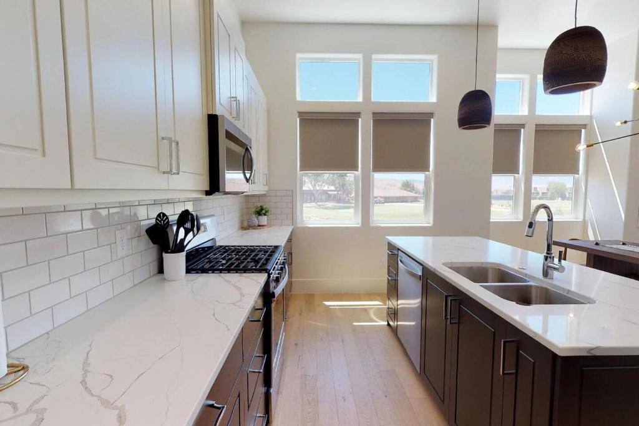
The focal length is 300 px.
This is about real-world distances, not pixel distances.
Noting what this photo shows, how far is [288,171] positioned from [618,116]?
4.77 meters

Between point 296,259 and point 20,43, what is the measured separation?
3.52 metres

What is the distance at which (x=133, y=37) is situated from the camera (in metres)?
0.93

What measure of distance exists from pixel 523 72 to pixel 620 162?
1882 mm

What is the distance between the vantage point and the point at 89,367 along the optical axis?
771 millimetres

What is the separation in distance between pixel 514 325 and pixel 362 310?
7.78ft

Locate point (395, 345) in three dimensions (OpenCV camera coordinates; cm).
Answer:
(67, 117, 263)

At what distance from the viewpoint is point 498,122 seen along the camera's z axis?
4438 millimetres

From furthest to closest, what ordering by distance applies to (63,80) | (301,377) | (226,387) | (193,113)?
(301,377), (193,113), (226,387), (63,80)

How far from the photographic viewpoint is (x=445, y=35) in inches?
148

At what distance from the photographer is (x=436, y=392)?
181 cm

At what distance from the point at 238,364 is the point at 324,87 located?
356cm

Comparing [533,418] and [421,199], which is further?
[421,199]

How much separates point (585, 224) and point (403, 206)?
3207 millimetres

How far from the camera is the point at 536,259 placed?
6.61ft

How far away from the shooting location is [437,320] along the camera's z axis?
5.92ft

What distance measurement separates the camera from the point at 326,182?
13.0ft

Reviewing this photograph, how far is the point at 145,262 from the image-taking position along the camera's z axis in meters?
1.53

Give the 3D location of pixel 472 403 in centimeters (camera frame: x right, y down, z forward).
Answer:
(73, 91, 143)

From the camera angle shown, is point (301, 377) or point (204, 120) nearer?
point (204, 120)

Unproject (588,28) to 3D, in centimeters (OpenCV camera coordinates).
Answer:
(131, -90, 146)

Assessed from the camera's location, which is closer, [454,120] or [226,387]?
[226,387]

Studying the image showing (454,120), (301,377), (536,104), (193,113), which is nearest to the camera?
(193,113)
